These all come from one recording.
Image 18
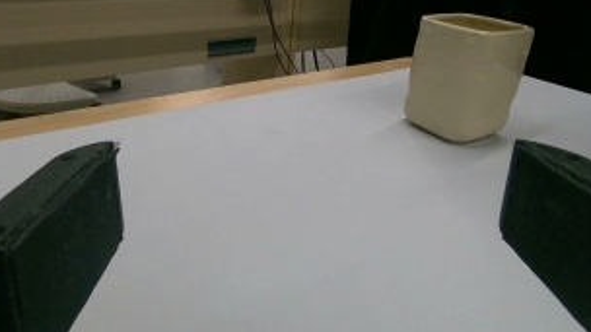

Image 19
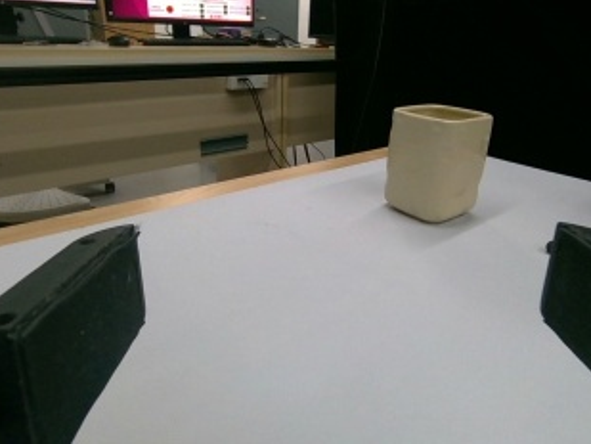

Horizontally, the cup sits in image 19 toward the right.
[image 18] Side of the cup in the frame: right.
